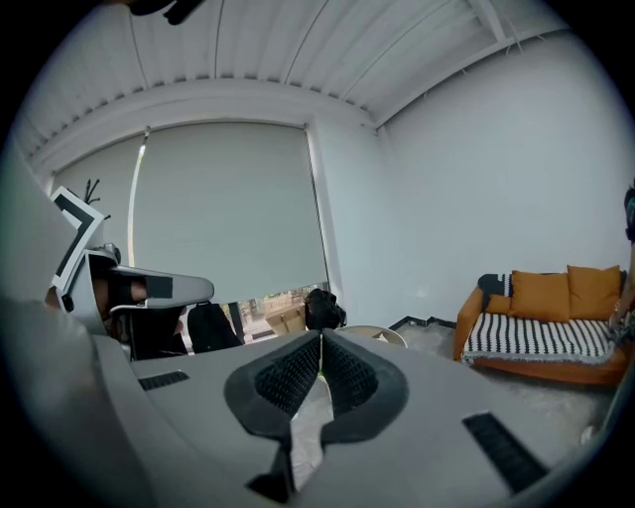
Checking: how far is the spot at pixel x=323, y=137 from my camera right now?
1.35 metres.
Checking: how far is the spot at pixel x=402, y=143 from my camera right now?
1.53 metres.
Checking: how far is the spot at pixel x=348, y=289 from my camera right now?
1.38 metres.
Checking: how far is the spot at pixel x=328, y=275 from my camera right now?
1.54 metres.
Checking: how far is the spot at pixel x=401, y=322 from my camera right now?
1.73 metres.
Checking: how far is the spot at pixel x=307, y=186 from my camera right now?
1.48 metres.
